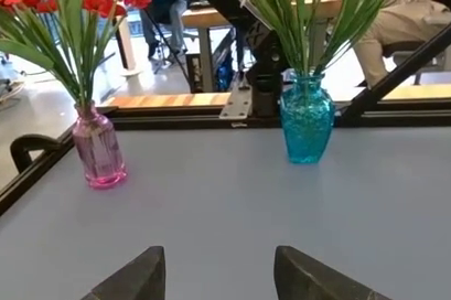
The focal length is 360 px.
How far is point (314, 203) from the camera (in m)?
0.450
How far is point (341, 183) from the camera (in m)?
0.476
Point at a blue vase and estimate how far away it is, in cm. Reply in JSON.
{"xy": [307, 103], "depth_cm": 47.3}
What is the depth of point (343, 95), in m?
0.651
